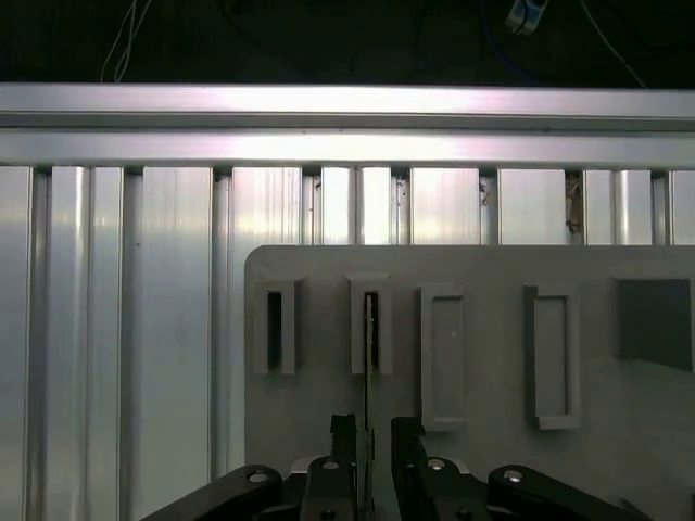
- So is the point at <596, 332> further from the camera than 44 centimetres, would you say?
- No
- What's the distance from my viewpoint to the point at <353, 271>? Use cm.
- 18.3 centimetres
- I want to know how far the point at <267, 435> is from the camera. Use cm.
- 18.2 centimetres
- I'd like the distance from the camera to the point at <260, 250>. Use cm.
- 18.4 centimetres
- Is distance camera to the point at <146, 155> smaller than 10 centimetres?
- No
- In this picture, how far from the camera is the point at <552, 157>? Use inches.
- 7.7 inches
